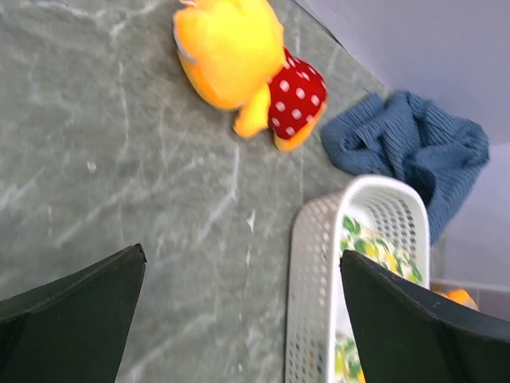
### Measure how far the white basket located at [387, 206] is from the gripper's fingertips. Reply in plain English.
The separation between the fingertips and the white basket measures 40.7 centimetres.

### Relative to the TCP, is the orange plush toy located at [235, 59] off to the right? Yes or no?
no

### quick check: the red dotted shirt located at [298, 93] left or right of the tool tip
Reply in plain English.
Relative to the end effector, the red dotted shirt falls on the right.

